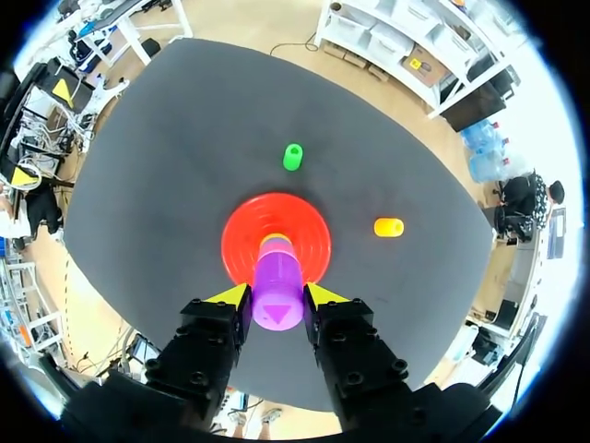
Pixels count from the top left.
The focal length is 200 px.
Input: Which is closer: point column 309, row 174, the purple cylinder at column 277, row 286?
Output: The purple cylinder at column 277, row 286
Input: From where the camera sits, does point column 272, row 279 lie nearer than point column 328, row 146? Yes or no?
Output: Yes
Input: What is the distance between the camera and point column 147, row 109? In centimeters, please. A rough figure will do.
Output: 30 centimeters
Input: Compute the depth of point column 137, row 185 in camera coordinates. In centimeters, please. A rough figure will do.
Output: 30 centimeters
